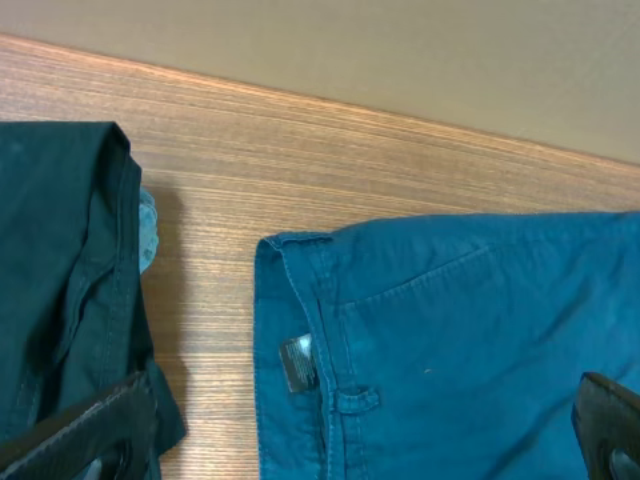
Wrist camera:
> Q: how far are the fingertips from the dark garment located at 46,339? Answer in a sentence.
The gap from the gripper tips to the dark garment located at 46,339 is around 205 mm.
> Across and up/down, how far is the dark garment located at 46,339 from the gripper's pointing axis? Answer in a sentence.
It's 164 mm to the left and 69 mm down in the gripper's frame.
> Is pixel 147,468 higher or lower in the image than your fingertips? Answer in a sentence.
Pixel 147,468 is lower in the image.
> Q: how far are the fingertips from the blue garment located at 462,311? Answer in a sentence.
The gap from the gripper tips to the blue garment located at 462,311 is around 260 mm.
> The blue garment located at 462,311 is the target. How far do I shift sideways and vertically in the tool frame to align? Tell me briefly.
You'd move 74 mm to the right and 129 mm down.
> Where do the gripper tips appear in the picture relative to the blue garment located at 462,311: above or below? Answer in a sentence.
The gripper tips appear below the blue garment located at 462,311 in the picture.
